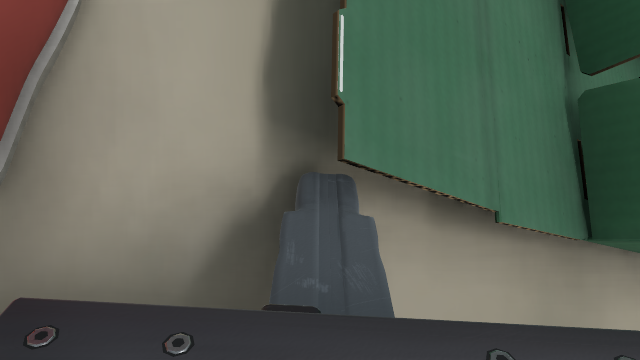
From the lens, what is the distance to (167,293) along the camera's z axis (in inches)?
5.50

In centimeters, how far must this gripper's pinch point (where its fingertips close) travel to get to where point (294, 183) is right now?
1.6

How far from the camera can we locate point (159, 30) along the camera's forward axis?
0.514 feet

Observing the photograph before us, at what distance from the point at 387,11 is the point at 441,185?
0.062 meters

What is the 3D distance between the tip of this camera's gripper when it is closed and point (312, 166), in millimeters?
21

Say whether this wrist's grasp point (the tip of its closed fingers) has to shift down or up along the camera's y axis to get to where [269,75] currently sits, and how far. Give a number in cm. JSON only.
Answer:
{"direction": "up", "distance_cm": 4.8}

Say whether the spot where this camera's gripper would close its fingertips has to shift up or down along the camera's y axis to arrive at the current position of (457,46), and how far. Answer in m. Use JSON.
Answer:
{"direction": "up", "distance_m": 0.060}

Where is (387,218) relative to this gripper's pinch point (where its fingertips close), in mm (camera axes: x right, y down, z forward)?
(28, 11, 32)

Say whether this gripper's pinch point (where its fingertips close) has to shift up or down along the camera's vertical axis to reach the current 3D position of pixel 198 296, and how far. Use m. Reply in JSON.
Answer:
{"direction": "down", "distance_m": 0.032}

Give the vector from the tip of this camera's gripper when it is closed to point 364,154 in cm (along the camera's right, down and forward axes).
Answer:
(1.1, -1.4, -3.4)

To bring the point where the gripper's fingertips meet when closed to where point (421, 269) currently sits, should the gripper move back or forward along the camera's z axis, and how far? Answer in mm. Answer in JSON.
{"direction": "forward", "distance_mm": 37}

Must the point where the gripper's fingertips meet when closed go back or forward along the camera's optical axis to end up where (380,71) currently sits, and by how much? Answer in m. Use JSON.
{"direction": "back", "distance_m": 0.022}

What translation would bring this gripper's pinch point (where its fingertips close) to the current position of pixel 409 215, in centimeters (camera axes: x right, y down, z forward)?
(3.9, 1.0, 4.0)

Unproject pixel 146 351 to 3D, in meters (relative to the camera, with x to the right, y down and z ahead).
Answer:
(-0.026, 0.026, 0.066)

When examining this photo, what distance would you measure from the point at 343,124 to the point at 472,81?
8.2 centimetres

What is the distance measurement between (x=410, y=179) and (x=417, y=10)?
0.216 ft

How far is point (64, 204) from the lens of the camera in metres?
0.129

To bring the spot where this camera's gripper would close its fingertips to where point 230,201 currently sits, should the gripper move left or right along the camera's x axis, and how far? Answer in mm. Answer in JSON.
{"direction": "left", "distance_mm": 34}

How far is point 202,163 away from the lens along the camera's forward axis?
0.155 metres

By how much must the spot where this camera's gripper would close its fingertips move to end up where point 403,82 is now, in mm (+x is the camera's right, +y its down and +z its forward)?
(26, -39, -14)
